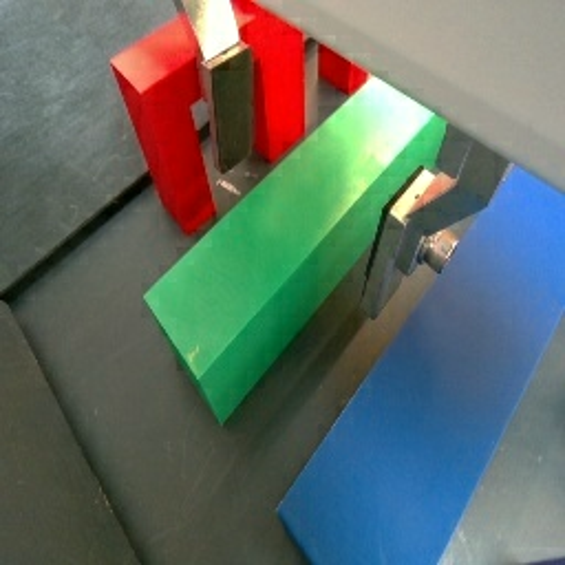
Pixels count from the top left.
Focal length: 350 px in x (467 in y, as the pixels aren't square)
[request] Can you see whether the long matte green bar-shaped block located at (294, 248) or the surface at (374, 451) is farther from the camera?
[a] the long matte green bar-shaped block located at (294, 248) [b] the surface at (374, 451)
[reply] a
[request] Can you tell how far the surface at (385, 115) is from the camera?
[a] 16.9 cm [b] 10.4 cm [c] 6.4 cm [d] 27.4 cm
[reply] a
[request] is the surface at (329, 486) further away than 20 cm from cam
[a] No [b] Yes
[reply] a
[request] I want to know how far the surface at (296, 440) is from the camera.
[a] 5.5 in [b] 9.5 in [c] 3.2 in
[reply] a
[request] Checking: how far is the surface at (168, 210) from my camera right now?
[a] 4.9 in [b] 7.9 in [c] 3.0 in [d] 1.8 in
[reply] b
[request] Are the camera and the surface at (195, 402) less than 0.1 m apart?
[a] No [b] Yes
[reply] a
